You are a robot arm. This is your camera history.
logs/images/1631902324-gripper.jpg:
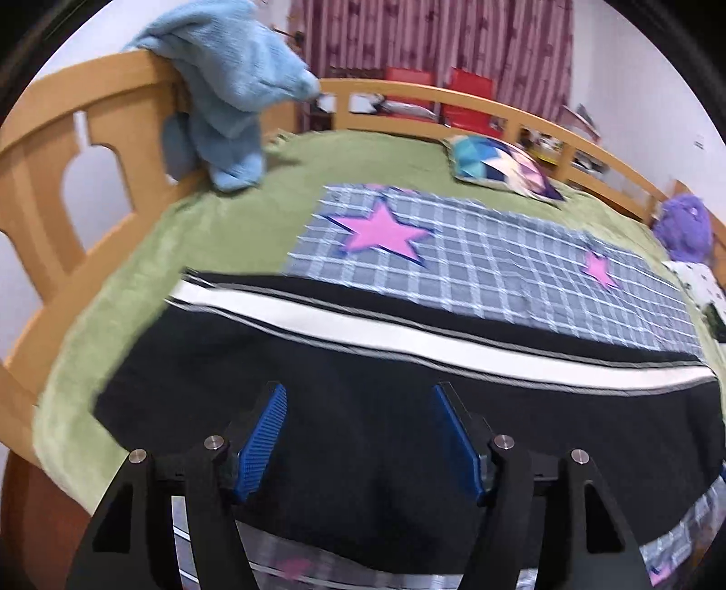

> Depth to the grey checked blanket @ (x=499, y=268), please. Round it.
39 centimeters
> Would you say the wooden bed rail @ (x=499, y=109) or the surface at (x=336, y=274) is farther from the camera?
the wooden bed rail @ (x=499, y=109)
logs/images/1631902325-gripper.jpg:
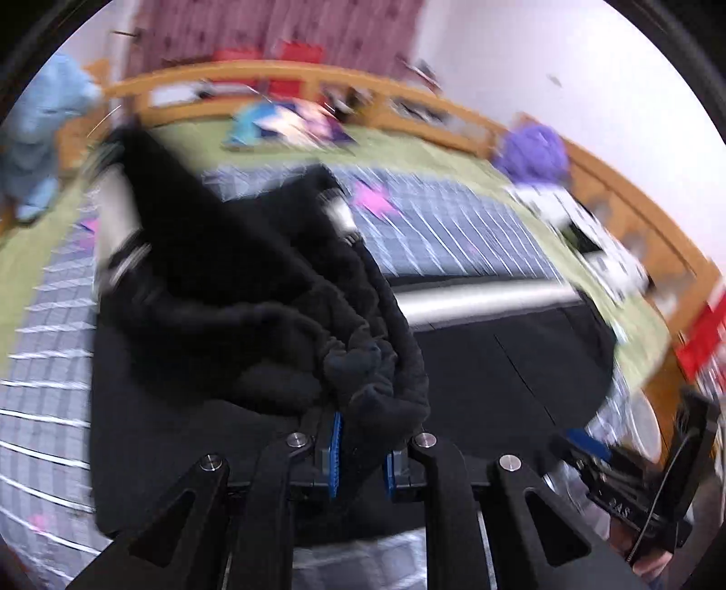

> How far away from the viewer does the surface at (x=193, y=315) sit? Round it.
14 centimeters
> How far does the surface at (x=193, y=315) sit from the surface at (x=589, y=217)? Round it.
141 centimeters
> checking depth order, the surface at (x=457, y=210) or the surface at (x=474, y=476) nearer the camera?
the surface at (x=474, y=476)
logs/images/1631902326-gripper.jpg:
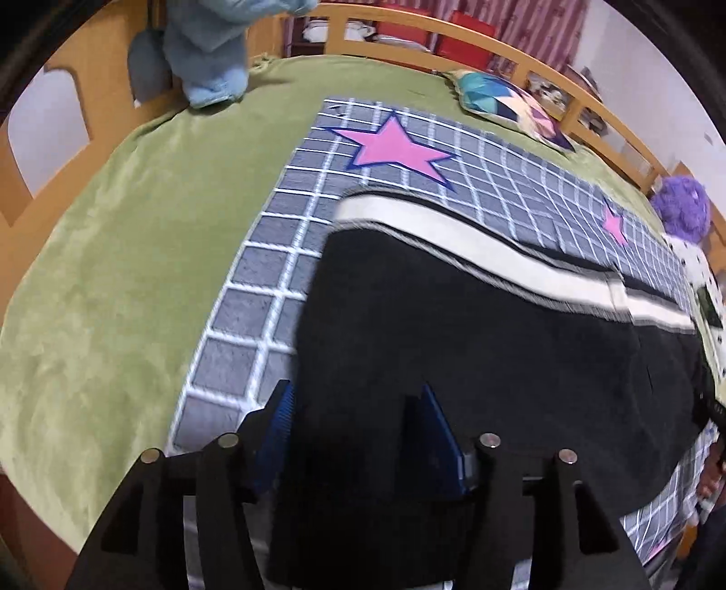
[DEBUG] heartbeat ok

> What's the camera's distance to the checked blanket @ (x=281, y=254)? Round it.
20 centimeters
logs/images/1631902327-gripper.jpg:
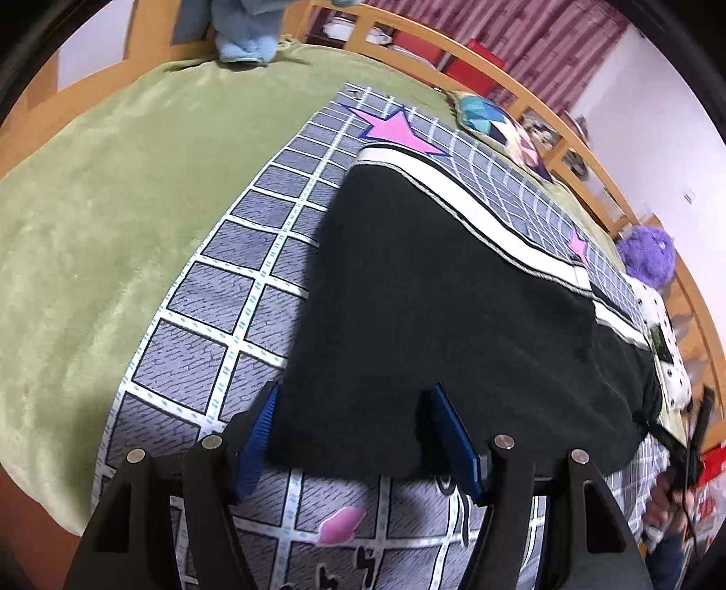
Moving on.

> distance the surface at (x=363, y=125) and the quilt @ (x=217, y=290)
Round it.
31 centimeters
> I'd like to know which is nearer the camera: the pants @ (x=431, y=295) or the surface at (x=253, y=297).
the surface at (x=253, y=297)
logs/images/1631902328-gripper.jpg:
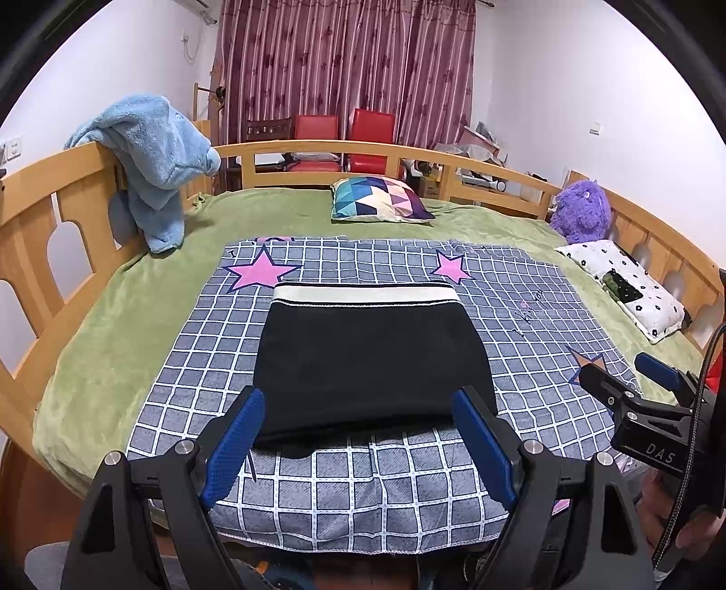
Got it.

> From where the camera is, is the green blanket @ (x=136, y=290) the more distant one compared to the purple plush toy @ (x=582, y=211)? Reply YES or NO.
NO
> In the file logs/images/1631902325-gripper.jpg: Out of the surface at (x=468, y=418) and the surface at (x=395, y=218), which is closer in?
the surface at (x=468, y=418)
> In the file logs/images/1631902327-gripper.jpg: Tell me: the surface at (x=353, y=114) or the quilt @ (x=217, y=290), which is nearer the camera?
the quilt @ (x=217, y=290)
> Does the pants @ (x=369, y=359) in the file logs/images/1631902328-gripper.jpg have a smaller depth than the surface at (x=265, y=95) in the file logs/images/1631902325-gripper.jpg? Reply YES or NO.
YES
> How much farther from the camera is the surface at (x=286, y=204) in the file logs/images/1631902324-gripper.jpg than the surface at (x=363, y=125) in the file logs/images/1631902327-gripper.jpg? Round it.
19 centimeters
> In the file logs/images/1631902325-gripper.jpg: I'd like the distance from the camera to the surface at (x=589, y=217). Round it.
87 centimeters
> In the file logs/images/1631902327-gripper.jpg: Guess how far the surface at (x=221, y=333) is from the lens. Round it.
12 centimeters
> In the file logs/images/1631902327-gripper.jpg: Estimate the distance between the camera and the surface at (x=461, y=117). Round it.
58 centimeters
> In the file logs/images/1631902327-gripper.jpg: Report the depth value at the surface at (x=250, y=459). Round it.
7 centimeters
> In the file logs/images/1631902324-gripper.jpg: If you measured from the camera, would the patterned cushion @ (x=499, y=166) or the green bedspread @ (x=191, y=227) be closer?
the green bedspread
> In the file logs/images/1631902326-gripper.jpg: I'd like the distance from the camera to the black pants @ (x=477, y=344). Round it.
15 centimeters
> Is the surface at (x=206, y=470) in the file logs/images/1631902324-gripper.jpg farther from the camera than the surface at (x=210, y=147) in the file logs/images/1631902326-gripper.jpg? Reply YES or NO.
NO
